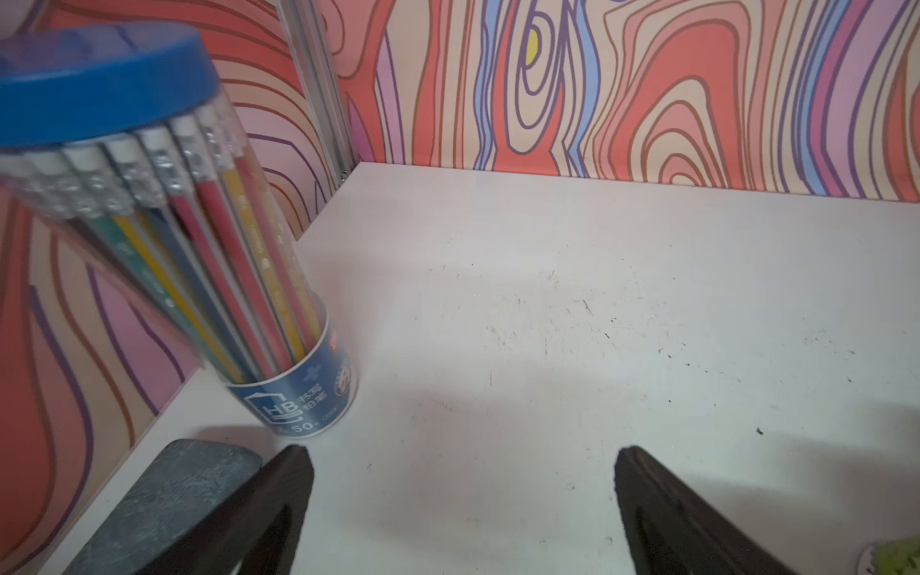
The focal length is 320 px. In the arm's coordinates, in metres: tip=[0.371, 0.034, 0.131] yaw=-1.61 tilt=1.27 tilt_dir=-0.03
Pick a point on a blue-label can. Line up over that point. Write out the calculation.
Blue-label can: at (302, 400)
Spot straight below the gripper: (467, 545)
Offset right in the picture ≈ -0.095 m
Offset up in the picture ≈ 0.058 m
Picture right, in the arm's axes = (cos(yaw), sin(yaw)) = (cos(-1.61), sin(-1.61)) = (-0.039, -0.999)
Picture up, in the arm's axes = (-sin(yaw), cos(yaw)) = (0.999, -0.039)
Move = offset right × picture right + offset up × picture up = -0.095 × (-0.039, -0.999) + 0.058 × (0.999, -0.039) = (0.062, 0.093) m
Target = tip + move = (0.371, 0.034) + (0.062, 0.093) = (0.433, 0.127) m
Length of the move = √(0.062² + 0.093²) = 0.112 m
Lined up before the move (within 0.02 m)? 0.112 ≥ 0.02, so no
